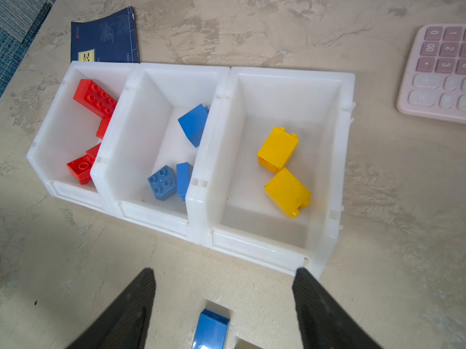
> Does the blue brick at (163, 179) measure over 2cm across? Write 1 for yes and 0 for no.
1
> Direction check: does moving the blue book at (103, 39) to the yellow lego at (286, 190) mean going left or right in the image?
right
> Can you tell whether the blue book is farther from the camera or closer to it than the yellow lego at (286, 190)?
farther
